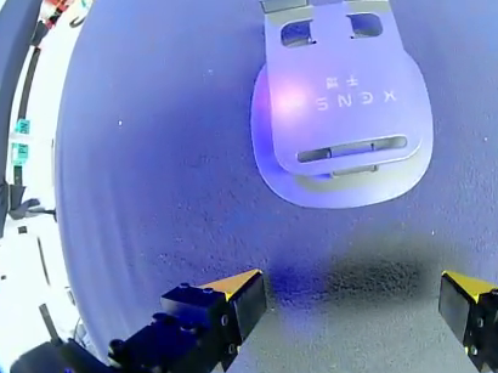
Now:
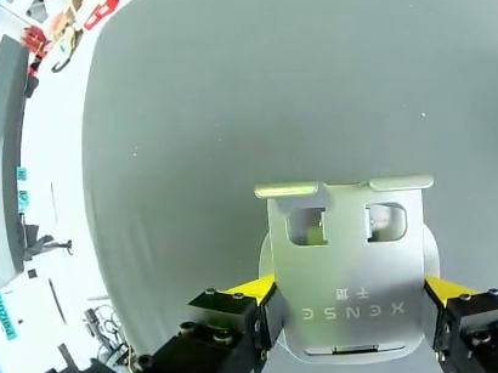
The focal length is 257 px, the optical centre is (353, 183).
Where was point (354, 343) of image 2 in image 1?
moved
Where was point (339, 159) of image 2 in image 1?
[466, 187]
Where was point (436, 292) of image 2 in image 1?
on the gripper
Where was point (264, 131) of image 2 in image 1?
hidden
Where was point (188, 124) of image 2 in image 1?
[213, 85]
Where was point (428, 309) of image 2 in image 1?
on the gripper
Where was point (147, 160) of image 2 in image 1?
[137, 136]
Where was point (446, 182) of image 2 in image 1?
out of view
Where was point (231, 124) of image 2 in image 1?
hidden
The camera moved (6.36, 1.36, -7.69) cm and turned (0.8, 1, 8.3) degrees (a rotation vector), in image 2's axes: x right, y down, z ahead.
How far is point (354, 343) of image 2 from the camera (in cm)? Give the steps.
In image 1: it moved, so can't triangulate
Depth ≈ 9.2 cm
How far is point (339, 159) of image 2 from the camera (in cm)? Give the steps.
In image 1: (466, 187)
Lens distortion: too large to triangulate
Depth ≈ 19.5 cm
